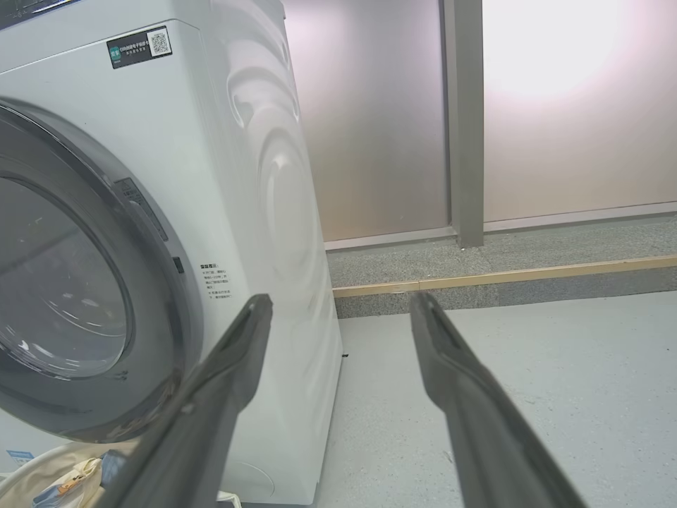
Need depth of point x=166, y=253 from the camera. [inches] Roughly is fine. Approx. 15 inches.
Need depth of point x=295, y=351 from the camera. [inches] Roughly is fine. Approx. 22 inches.
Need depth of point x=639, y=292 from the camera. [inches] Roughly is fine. Approx. 40 inches.
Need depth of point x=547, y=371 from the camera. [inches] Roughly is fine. Approx. 32 inches.
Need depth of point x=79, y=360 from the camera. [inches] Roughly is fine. Approx. 22 inches.
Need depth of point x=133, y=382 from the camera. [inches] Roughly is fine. Approx. 19 inches.
